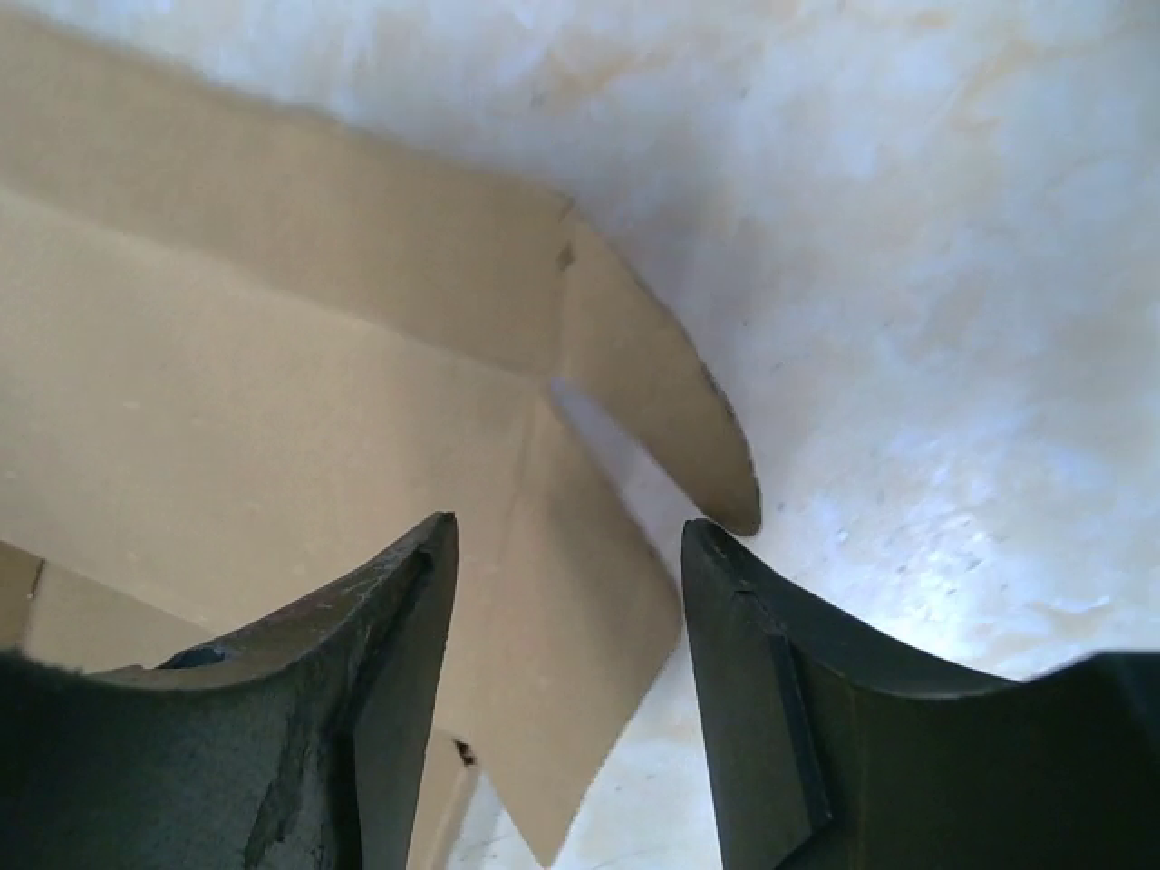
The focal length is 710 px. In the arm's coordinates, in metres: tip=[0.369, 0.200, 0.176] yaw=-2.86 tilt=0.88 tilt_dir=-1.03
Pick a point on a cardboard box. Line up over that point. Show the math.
Cardboard box: pixel (227, 448)
Going straight down, the gripper lands at: (675, 479)
Gap right in the picture ≈ -0.185 m
Gap up in the picture ≈ 0.011 m
Picture right, in the arm's axes = (cos(yaw), sin(yaw)) = (cos(-2.86), sin(-2.86)) = (-0.961, -0.278)
Picture up, in the arm's axes = (-sin(yaw), cos(yaw)) = (0.278, -0.961)
Move = gap right · picture right + gap up · picture up = -0.185 · (-0.961, -0.278) + 0.011 · (0.278, -0.961) = (0.181, 0.041) m
Goal = tip + move = (0.369, 0.200) + (0.181, 0.041) = (0.550, 0.241) m
Length of the move = √(0.181² + 0.041²) = 0.186 m
Lined up already (within 0.02 m)? 0.186 ≥ 0.02, so no
